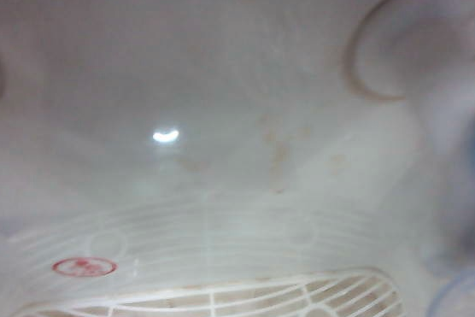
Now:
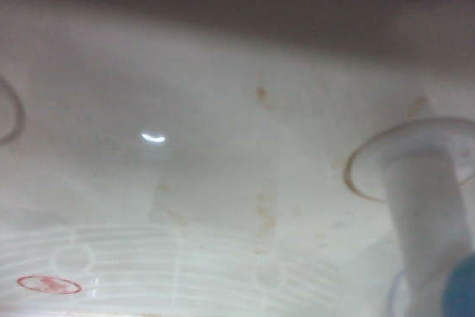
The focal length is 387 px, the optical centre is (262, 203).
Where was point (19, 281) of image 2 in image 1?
[55, 268]
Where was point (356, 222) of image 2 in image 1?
[374, 135]
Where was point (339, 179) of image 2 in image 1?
[344, 81]
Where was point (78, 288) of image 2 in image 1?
[113, 266]
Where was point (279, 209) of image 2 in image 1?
[289, 134]
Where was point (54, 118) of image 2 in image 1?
[31, 61]
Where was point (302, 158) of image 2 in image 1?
[299, 60]
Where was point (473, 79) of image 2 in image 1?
out of view
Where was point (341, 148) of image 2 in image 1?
[338, 37]
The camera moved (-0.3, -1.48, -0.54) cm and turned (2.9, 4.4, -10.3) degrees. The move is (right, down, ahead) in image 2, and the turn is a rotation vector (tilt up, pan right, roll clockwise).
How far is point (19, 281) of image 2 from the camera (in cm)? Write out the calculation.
In image 1: (55, 268)
Lens distortion: small
Without the rotation = (55, 268) rotated by (-2.9, -4.4, 10.3) degrees = (3, 249)
Shift in y = 249 - 281 = -32 px
Pixels from centre = 249 - 203 = 46 px
Depth = (focal length * move down - pixels from centre * move ahead) / shift = (387 * (-1.48) - 46 * (-0.54)) / (-32) = (-572.76 - (-24.84)) / (-32) = -547.92 / (-32) = 17.1 cm
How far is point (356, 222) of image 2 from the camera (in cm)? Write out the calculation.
In image 1: (374, 135)
Lens distortion: small
Without the rotation = (374, 135) rotated by (-2.9, -4.4, 10.3) degrees = (350, 174)
Shift in y = 174 - 222 = -48 px
Pixels from centre = 174 - 203 = -29 px
Depth = (focal length * move down - pixels from centre * move ahead) / shift = (387 * (-1.48) - (-29) * (-0.54)) / (-48) = (-572.76 - 15.66) / (-48) = -588.42 / (-48) = 12.3 cm
